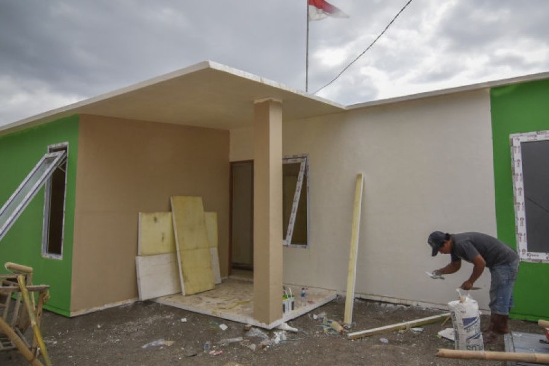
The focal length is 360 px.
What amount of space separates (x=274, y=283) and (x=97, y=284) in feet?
9.24

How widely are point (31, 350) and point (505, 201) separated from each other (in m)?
5.46

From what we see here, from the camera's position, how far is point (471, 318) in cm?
346

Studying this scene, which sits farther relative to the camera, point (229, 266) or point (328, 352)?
point (229, 266)

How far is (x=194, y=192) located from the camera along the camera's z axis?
22.2 ft

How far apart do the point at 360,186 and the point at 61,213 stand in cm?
536

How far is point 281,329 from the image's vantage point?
4487mm

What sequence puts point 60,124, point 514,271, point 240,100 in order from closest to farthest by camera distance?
point 514,271 → point 240,100 → point 60,124

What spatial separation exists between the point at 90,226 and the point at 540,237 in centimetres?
612

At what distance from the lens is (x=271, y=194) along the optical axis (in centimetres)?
459

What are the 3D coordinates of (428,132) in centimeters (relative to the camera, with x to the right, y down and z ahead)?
(224, -73, 510)

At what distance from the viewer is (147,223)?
6.06 meters

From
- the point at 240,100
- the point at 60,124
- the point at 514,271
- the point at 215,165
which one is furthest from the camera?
the point at 215,165

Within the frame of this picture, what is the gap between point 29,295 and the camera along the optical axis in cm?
318

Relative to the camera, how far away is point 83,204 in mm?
5439

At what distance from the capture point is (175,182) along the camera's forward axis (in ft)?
21.3

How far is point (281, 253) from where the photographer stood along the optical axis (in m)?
4.70

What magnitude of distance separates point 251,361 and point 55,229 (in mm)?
4902

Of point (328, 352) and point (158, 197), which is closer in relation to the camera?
point (328, 352)

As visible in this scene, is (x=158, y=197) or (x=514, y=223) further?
(x=158, y=197)

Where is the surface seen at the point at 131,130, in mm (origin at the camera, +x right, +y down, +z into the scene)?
(-2295, -851, 5952)

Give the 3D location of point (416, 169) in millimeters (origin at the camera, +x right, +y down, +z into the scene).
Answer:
(2094, -199, 5175)

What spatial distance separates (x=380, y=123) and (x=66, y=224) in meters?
4.97
